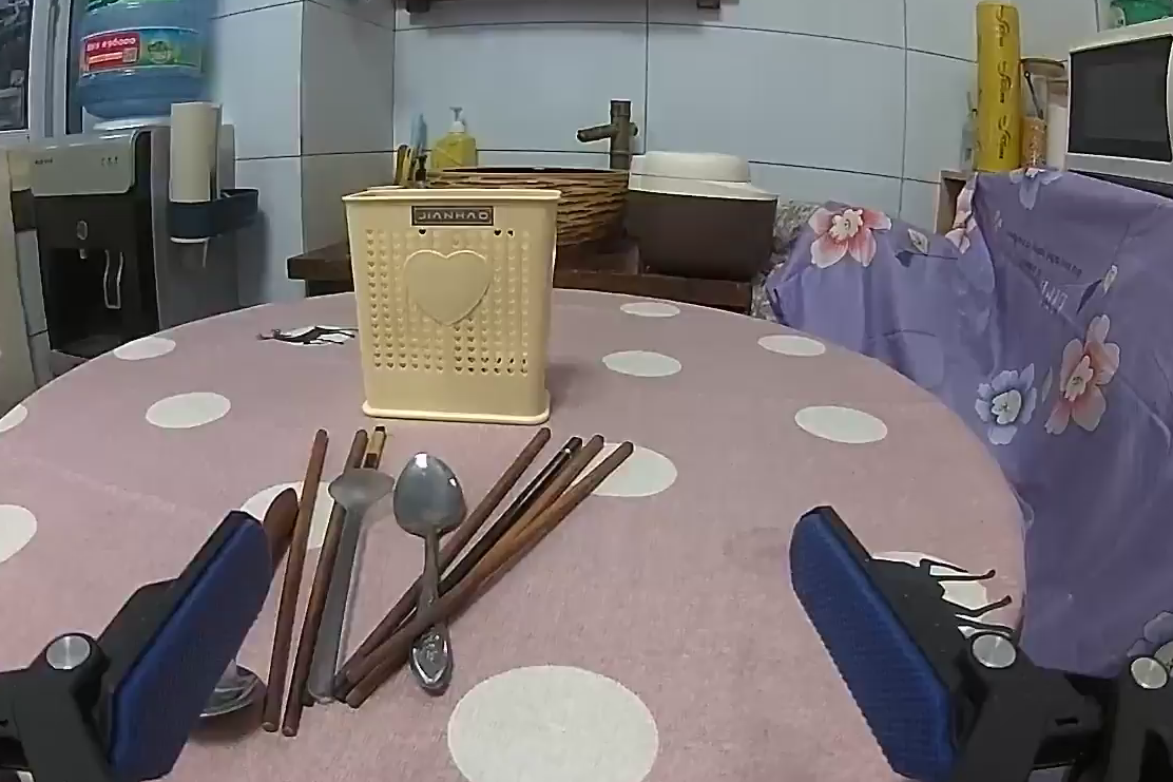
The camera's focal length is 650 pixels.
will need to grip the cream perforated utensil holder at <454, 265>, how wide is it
12.9 cm
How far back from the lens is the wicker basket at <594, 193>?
105.2 cm
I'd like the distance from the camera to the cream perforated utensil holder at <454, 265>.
41.5 cm
